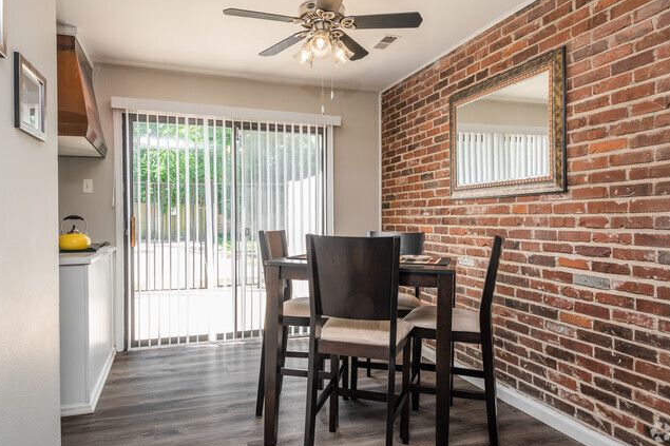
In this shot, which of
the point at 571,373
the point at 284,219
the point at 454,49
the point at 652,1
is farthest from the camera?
the point at 284,219

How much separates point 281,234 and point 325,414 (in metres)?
1.18

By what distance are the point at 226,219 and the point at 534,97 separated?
9.08 feet

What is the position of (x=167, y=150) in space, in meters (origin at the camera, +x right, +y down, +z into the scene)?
(-1.50, -0.65, 3.87)

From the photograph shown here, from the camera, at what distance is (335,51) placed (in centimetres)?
246

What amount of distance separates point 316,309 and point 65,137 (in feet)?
6.82

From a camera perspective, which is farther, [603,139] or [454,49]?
[454,49]

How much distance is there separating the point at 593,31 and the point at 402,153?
6.96ft

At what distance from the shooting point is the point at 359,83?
4.37 meters

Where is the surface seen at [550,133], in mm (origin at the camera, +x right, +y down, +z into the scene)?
(1249, -521, 2504)

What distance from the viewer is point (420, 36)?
3.23 m

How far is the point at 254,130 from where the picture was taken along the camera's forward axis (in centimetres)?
418

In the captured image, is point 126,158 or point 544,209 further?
point 126,158

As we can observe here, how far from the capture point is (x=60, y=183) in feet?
11.9

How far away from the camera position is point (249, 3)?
2.73 metres

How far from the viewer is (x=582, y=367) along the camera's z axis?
2.27 m

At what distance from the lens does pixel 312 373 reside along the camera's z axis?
2.05 m

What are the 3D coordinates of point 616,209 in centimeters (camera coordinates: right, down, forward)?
(137, -7, 210)

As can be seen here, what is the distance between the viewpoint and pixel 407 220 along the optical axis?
4138 mm

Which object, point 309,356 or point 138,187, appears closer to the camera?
point 309,356

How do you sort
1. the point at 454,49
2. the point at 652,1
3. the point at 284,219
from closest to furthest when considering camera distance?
the point at 652,1 < the point at 454,49 < the point at 284,219

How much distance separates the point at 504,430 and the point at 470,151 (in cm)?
188

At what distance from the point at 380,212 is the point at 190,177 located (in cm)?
197
